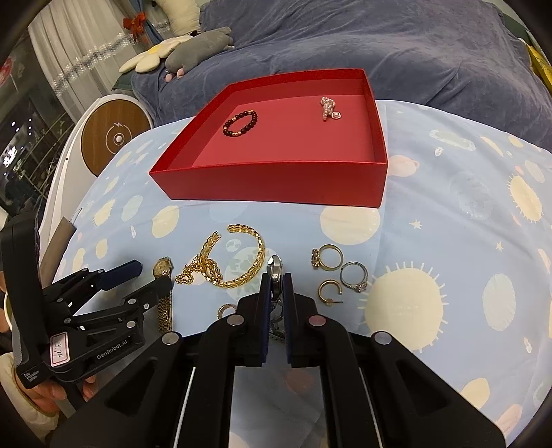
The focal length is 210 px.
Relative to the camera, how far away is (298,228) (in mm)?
176

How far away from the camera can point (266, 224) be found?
0.611 ft

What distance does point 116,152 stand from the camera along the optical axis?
0.821 m

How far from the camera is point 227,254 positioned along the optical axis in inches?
7.08

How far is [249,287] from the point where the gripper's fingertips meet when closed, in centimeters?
3.9

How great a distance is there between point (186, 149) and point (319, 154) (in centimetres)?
17.7

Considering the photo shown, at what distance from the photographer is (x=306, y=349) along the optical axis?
0.065 m

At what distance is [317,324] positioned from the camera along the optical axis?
73mm

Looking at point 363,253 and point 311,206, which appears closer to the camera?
point 363,253

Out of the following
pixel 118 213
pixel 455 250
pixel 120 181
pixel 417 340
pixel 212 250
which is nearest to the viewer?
pixel 417 340

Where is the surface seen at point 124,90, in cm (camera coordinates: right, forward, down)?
(-92.0, 84.6, -81.3)

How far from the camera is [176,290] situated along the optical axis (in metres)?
0.172

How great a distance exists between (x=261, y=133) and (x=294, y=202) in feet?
0.463

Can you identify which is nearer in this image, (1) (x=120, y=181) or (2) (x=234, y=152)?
(2) (x=234, y=152)

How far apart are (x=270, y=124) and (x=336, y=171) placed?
0.181 metres

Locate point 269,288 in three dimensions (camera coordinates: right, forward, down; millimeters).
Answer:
(-3, 103, 33)

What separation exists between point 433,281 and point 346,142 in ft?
0.568

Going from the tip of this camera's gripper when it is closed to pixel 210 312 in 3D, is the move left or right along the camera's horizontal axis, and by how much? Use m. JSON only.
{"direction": "left", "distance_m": 0.054}

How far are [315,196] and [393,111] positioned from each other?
19.8 cm

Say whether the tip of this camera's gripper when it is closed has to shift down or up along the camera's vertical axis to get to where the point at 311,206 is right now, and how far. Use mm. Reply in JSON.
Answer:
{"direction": "up", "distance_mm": 52}

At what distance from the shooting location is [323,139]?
23.5 cm

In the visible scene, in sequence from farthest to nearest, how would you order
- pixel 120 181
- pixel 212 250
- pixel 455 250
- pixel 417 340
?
pixel 120 181 > pixel 212 250 > pixel 455 250 > pixel 417 340

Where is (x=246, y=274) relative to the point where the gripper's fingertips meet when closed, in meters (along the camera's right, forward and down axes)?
(-0.025, 0.036, 0.004)

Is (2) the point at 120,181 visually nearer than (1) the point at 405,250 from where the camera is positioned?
No

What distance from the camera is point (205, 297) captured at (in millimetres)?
162

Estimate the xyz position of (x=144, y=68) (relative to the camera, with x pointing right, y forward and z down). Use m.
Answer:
(-0.738, 0.773, -0.875)

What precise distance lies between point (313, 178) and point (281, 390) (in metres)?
0.154
